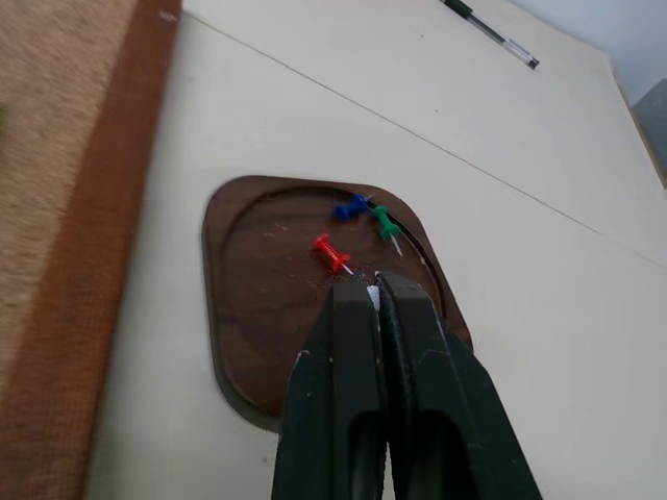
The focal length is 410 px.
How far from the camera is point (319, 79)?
0.233 meters

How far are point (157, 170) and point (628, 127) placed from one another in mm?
456

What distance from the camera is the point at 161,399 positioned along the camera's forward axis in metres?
0.106

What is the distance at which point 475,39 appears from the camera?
38.4cm

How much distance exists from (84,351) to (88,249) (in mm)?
29

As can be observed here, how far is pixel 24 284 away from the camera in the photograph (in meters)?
0.100

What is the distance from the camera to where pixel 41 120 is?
13.0 cm

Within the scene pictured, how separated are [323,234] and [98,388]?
3.40 inches

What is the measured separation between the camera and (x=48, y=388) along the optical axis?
87 mm

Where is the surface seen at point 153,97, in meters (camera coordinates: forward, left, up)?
(0.152, 0.065, 0.057)

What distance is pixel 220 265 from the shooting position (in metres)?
0.128

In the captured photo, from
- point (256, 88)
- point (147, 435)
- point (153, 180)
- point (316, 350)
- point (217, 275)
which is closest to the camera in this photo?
point (316, 350)

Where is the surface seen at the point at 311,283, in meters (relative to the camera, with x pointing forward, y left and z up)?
(0.140, 0.006, -0.011)

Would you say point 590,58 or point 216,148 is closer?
point 216,148

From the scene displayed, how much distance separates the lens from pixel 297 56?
0.238 meters

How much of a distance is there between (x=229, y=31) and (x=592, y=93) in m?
0.388

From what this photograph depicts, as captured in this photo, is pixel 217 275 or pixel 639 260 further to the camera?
pixel 639 260

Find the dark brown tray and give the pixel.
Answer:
[224, 314]
